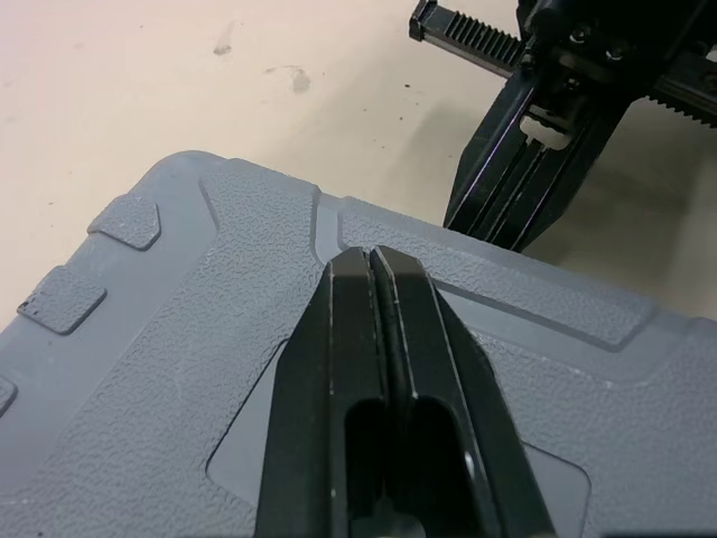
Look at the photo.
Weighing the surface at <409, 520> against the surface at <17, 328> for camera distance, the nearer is the surface at <409, 520>.
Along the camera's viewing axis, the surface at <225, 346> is 9.0 cm out.
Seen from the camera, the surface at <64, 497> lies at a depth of 7.6 cm.
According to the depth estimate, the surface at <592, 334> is 9.1 cm from the camera.
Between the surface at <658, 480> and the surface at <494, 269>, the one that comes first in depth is the surface at <658, 480>.
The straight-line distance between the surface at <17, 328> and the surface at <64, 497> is 4.3 cm.
